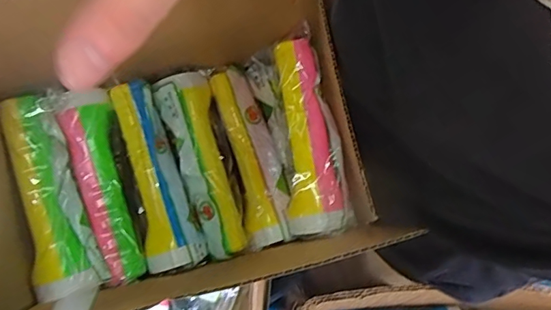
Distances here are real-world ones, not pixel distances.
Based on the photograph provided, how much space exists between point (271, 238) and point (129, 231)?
119mm

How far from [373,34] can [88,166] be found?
0.257m

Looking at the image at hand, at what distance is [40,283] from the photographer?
1.235ft

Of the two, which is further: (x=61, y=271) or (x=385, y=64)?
(x=61, y=271)

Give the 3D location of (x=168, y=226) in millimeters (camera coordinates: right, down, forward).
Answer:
(-90, 60, 409)

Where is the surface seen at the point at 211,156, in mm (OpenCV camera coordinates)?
(-55, 1, 414)

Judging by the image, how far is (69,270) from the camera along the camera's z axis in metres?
0.381

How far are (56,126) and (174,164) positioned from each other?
0.097 m

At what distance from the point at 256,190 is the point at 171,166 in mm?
78

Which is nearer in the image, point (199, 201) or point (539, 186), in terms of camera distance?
point (539, 186)

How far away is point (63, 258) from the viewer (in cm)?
38.0

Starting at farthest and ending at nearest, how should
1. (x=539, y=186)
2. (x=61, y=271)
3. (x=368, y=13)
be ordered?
(x=61, y=271)
(x=368, y=13)
(x=539, y=186)

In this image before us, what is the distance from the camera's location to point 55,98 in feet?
1.236

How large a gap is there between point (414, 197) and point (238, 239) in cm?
15.2

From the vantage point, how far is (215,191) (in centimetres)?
40.9

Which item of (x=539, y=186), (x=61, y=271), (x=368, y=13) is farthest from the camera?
(x=61, y=271)

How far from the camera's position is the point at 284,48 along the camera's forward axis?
40.1 cm

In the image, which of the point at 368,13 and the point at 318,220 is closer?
the point at 368,13

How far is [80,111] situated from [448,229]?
0.301m

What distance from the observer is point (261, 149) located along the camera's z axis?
439 millimetres

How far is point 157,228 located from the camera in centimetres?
40.6

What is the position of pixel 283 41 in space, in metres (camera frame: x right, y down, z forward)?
(0.007, -0.095, 0.406)

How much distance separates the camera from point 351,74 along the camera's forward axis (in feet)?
1.006
